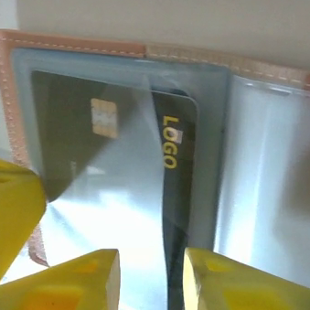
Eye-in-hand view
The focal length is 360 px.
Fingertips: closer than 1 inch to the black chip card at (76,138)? no
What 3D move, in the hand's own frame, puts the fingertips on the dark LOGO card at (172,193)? To land the fingertips on the dark LOGO card at (172,193), translate the gripper 0.2 inches right, 0.5 inches up and 0.5 inches forward.
